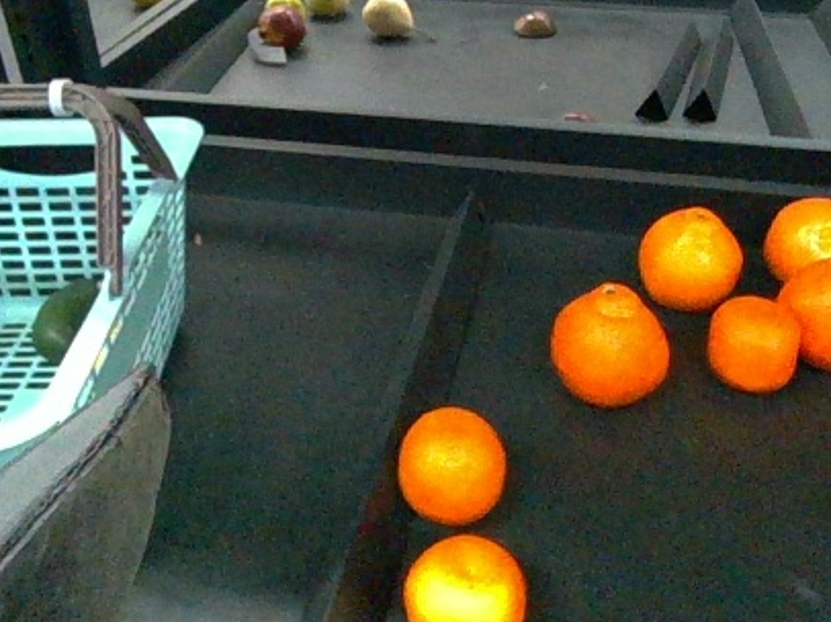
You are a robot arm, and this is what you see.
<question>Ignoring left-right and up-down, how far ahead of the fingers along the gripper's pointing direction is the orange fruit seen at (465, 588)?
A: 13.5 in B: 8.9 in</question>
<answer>B</answer>
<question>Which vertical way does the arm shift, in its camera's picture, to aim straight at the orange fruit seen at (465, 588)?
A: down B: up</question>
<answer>A</answer>
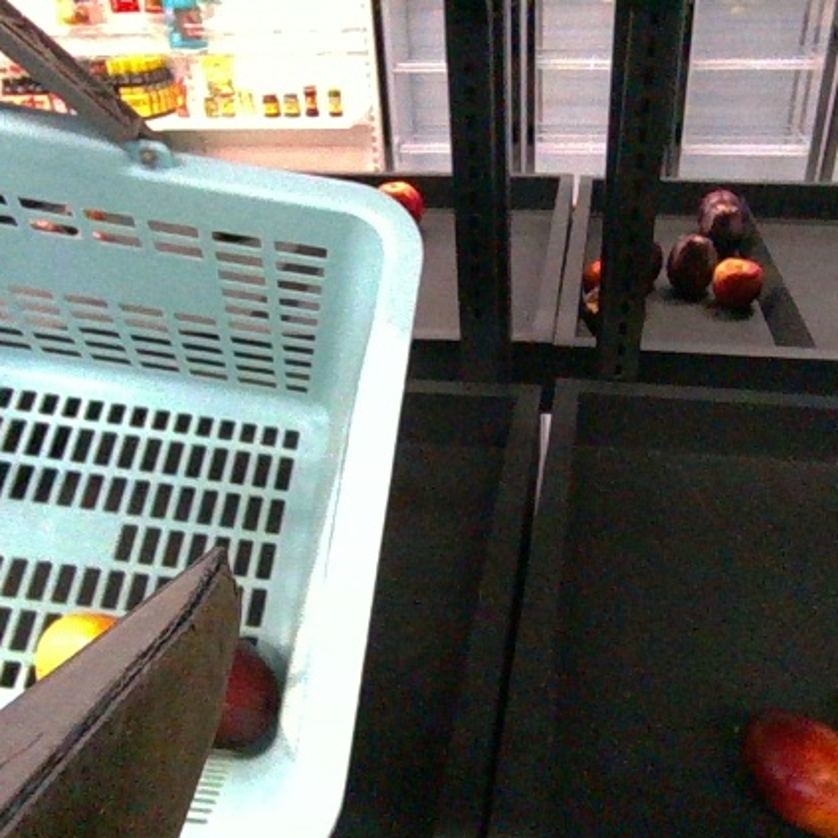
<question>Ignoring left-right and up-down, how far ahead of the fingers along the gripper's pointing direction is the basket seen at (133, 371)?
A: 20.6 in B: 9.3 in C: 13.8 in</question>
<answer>C</answer>
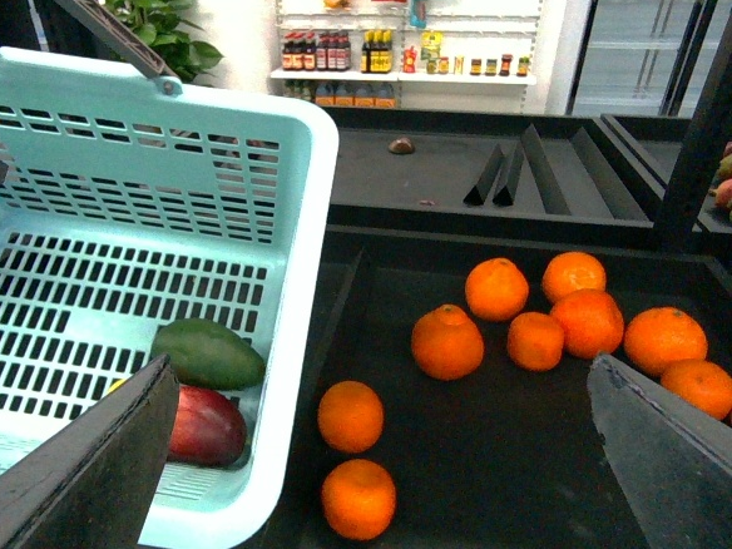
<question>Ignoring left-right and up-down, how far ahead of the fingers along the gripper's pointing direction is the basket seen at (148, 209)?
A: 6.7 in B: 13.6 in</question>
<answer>B</answer>
